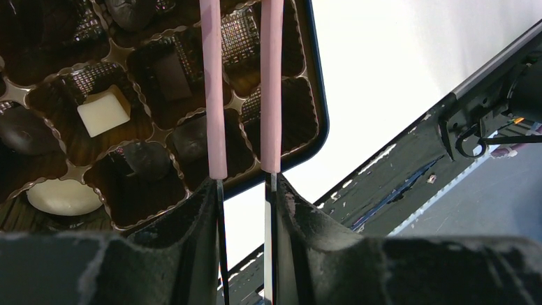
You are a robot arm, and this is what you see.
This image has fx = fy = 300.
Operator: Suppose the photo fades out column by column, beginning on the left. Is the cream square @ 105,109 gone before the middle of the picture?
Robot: yes
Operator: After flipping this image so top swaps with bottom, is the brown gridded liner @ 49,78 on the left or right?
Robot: left
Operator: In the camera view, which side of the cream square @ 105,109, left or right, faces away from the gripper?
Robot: left
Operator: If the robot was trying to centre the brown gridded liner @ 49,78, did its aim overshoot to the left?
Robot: no
